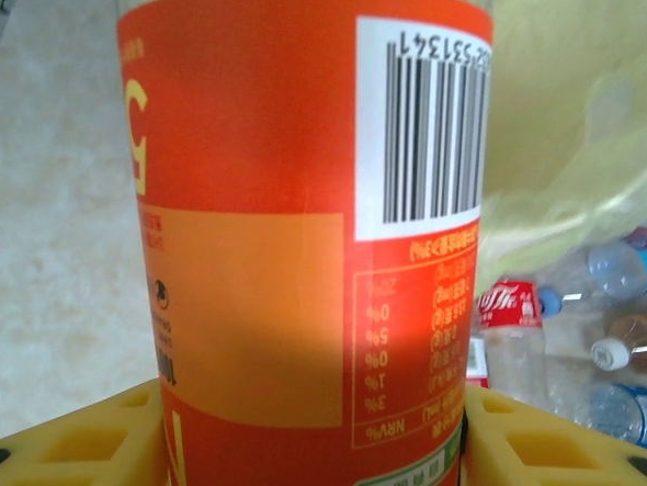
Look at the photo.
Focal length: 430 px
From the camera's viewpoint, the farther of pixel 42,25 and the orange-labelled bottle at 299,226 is pixel 42,25.
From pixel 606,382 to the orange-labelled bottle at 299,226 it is 20.4 inches.
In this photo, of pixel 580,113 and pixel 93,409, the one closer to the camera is pixel 93,409.
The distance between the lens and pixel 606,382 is 17.6 inches.
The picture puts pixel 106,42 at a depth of 19.7 inches.
